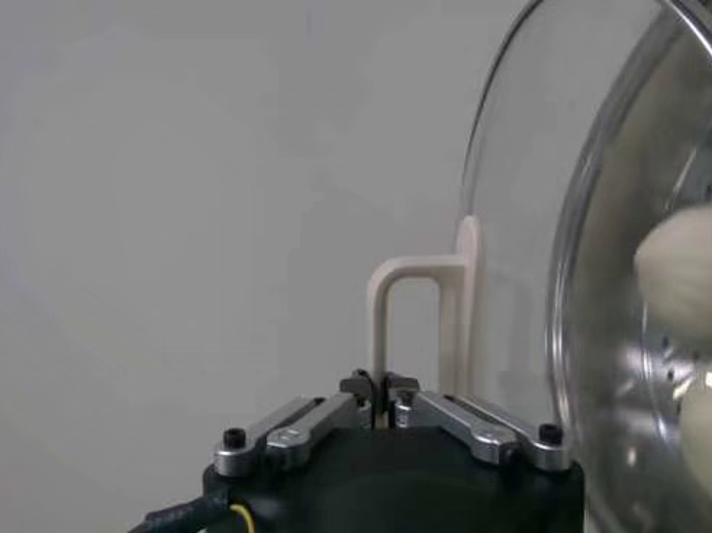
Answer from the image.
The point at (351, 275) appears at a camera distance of 0.528 metres.
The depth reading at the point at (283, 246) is 0.524 metres.
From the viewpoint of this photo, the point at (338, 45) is 0.498 metres away.
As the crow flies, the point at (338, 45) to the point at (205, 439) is 0.464 metres.
